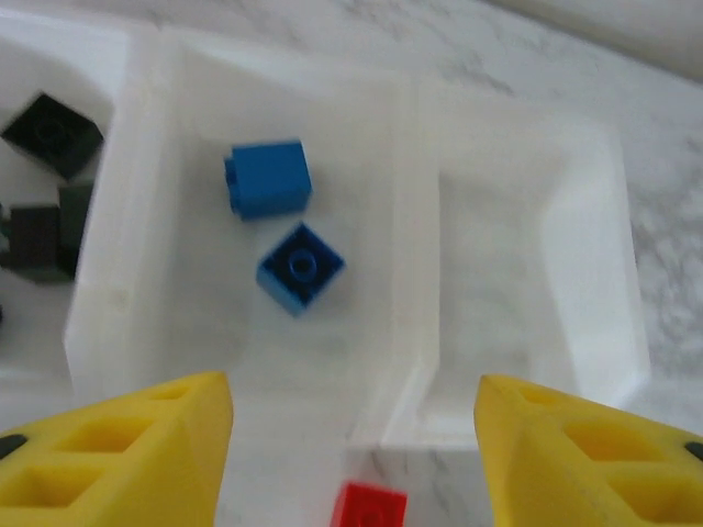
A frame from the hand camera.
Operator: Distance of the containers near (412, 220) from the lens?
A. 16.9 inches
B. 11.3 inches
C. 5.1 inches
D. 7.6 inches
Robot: D
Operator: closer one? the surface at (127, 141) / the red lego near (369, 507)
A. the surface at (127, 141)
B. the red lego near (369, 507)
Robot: A
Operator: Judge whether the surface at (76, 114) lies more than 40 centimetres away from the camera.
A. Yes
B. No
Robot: B
